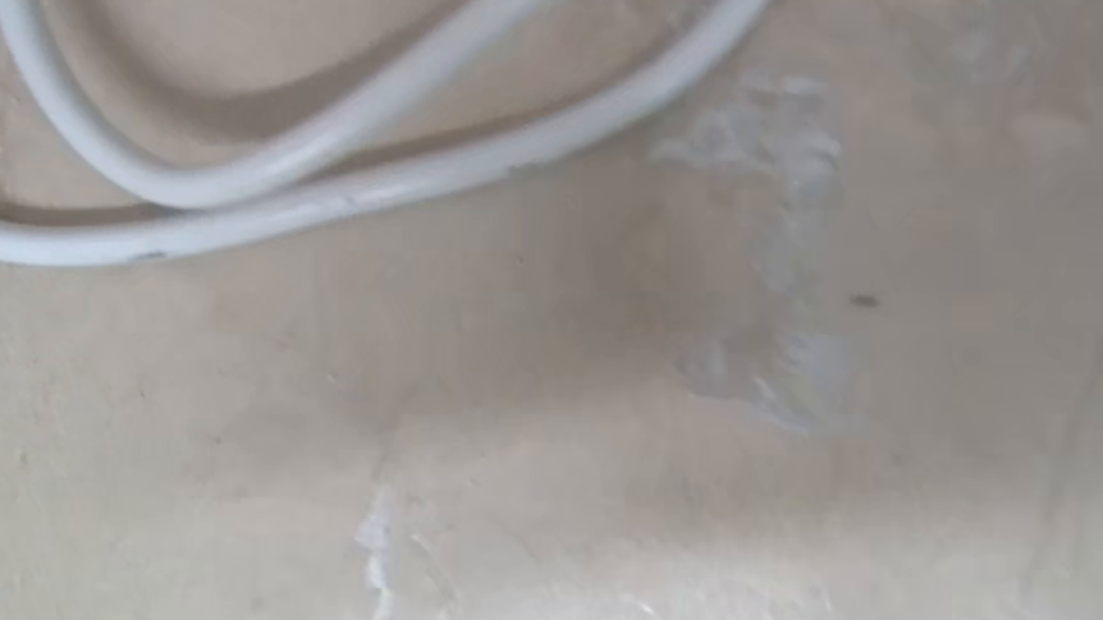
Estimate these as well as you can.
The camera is 15.8 cm above the floor.
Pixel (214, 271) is 0.0 cm above the floor.
